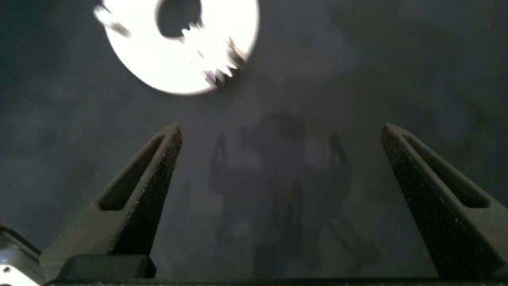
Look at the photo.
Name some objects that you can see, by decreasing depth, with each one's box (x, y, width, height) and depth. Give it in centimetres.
1. white round disc: [102, 0, 158, 95], 24.1 cm
2. shiny metal part: [181, 22, 61, 65], 22.9 cm

